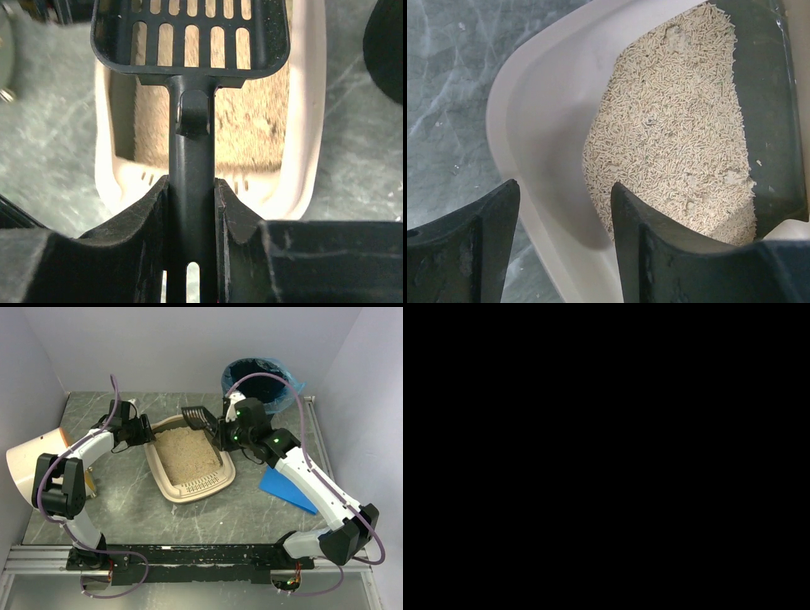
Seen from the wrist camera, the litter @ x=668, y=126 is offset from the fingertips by 10 cm right.
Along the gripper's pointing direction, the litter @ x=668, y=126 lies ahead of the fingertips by 11 cm.
